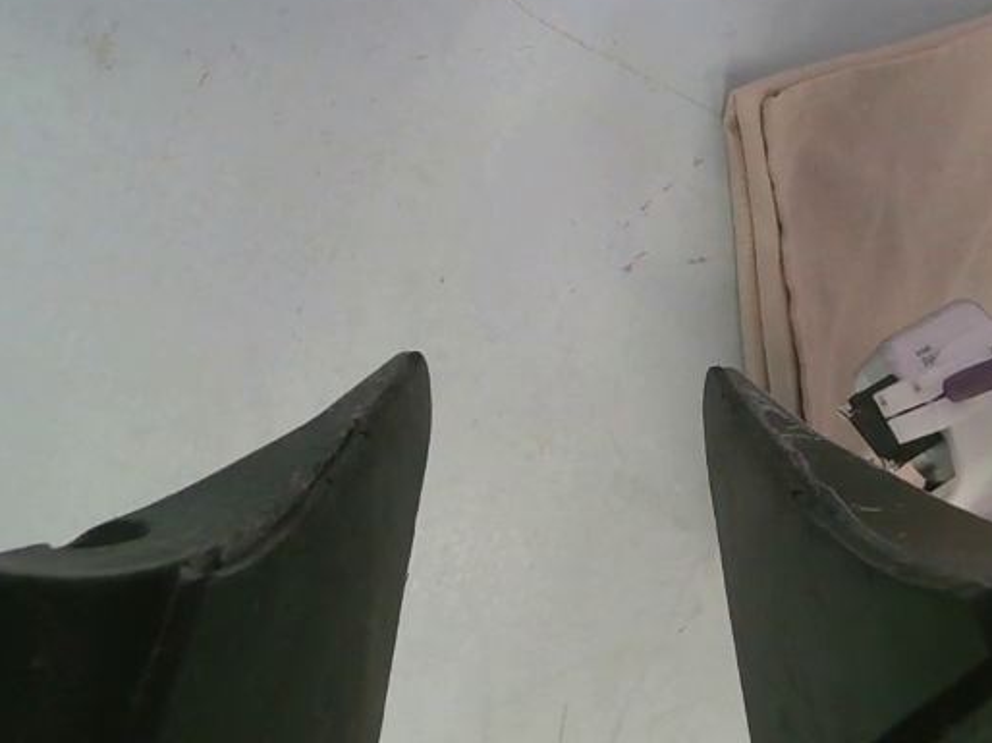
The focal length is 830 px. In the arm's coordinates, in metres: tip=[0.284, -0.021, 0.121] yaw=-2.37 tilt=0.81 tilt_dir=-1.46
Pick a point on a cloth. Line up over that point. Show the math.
Cloth: at (906, 145)
Going straight down, the gripper lands at: (354, 257)
Offset right in the picture ≈ 0.248 m
Offset up in the picture ≈ 0.017 m
Picture right, in the arm's axes = (cos(yaw), sin(yaw)) = (cos(-2.37), sin(-2.37)) = (-0.717, -0.697)
Picture up, in the arm's axes = (-sin(yaw), cos(yaw)) = (0.697, -0.717)
Move = offset right × picture right + offset up × picture up = 0.248 × (-0.717, -0.697) + 0.017 × (0.697, -0.717) = (-0.166, -0.185) m
Goal = tip + move = (0.284, -0.021) + (-0.166, -0.185) = (0.118, -0.206) m
Distance to move = √((-0.166)² + (-0.185)²) = 0.249 m
Already lined up (within 0.02 m)? 0.249 ≥ 0.02, so no
